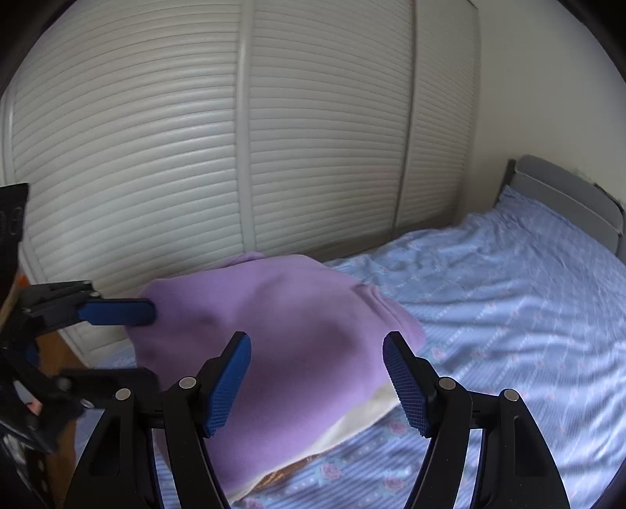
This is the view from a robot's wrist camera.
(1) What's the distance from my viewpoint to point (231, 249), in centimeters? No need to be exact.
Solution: about 88 cm
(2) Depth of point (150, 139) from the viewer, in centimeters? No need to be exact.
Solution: about 51 cm
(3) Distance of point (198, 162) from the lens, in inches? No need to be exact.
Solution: about 25 in
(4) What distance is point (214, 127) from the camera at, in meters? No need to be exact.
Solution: about 0.61 m
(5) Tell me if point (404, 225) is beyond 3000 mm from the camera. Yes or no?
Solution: no
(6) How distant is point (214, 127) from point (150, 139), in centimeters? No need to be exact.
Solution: about 21 cm
